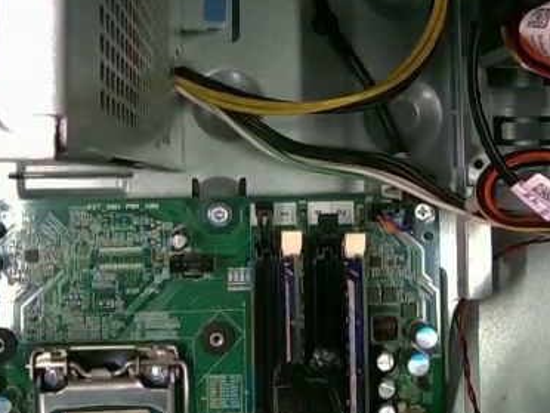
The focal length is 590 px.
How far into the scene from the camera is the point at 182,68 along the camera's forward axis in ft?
0.626

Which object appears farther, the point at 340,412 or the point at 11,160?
the point at 340,412

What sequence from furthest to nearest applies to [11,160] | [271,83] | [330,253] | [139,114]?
[271,83]
[330,253]
[139,114]
[11,160]

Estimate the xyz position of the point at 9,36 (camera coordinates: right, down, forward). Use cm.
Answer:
(-3.0, -1.9, 6.4)

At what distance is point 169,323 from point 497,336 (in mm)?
127

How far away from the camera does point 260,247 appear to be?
0.659 feet

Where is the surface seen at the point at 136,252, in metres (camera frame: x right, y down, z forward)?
(-0.049, 0.016, 0.207)

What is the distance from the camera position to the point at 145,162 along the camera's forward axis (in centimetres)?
12.6

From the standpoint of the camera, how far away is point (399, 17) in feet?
0.724

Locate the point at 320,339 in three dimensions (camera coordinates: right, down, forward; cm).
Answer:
(1.5, 4.5, 20.3)

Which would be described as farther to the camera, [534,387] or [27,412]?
[534,387]

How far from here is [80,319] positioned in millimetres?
207

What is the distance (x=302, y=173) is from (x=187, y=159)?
43 mm

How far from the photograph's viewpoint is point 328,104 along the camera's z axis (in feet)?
0.598

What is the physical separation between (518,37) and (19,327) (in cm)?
18.8

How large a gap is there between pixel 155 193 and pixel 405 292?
0.319 ft

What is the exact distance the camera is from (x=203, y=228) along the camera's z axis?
8.20 inches

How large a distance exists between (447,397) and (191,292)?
10.4 centimetres

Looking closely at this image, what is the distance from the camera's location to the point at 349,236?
0.190 metres

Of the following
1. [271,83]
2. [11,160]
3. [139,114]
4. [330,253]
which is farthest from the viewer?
[271,83]

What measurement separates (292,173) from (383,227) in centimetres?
3.8

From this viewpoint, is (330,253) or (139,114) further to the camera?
(330,253)

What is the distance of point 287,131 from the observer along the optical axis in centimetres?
21.6
